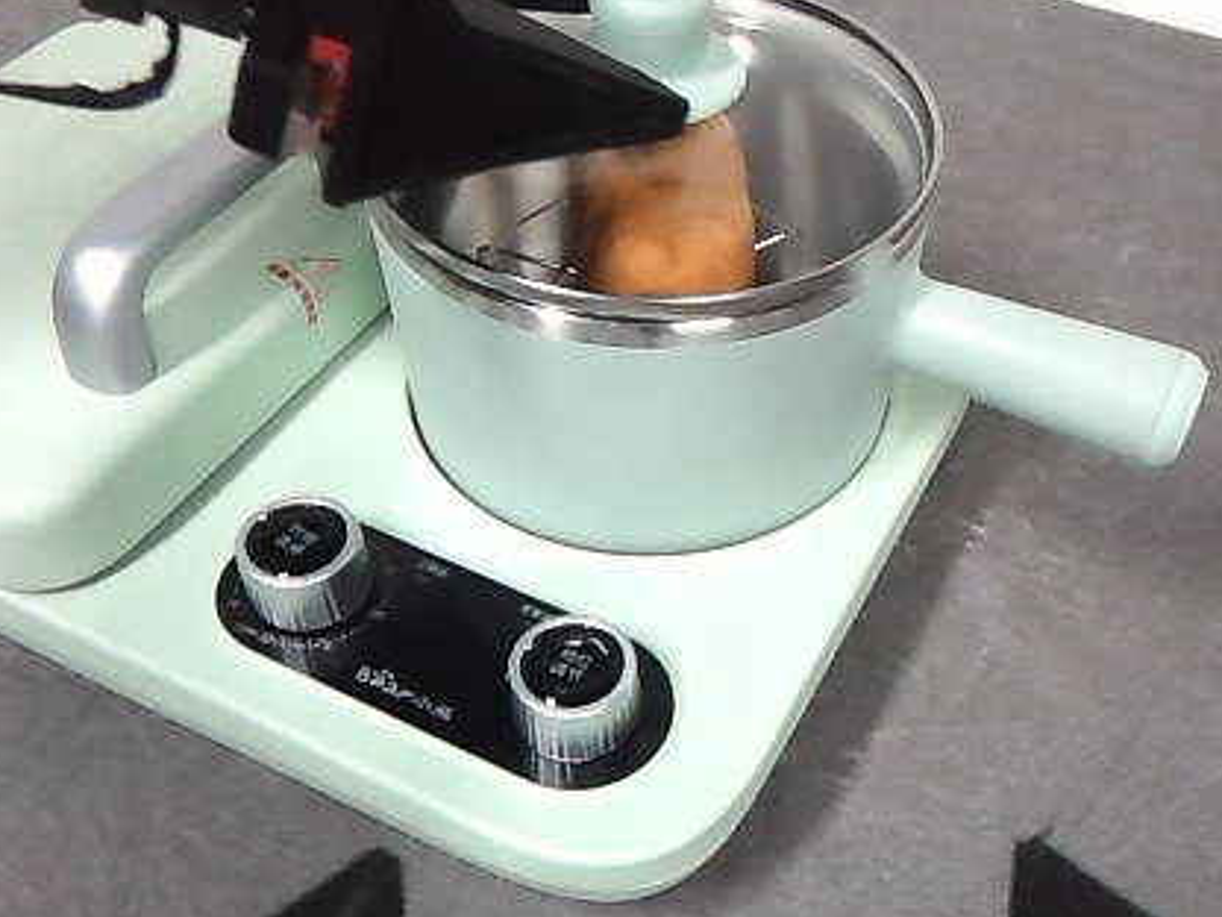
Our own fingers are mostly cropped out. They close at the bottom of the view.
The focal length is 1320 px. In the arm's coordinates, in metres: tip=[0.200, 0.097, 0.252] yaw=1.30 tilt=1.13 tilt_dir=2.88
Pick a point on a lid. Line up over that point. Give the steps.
Lid: at (697, 119)
Where the gripper would land: below the picture
Gap right in the picture ≈ -0.005 m
Gap up in the picture ≈ 0.254 m
Picture right, in the arm's axes = (cos(yaw), sin(yaw)) = (cos(1.30), sin(1.30)) = (0.267, 0.964)
Picture up, in the arm's axes = (-sin(yaw), cos(yaw)) = (-0.964, 0.267)
Move = gap right * picture right + gap up * picture up = -0.005 * (0.267, 0.964) + 0.254 * (-0.964, 0.267) = (-0.246, 0.063) m
New position = tip + move = (0.200, 0.097) + (-0.246, 0.063) = (-0.046, 0.160) m
Length of the move = sqrt((-0.246)^2 + 0.063^2) = 0.254 m
Lined up before moving (within 0.02 m)? 0.254 >= 0.02, so no
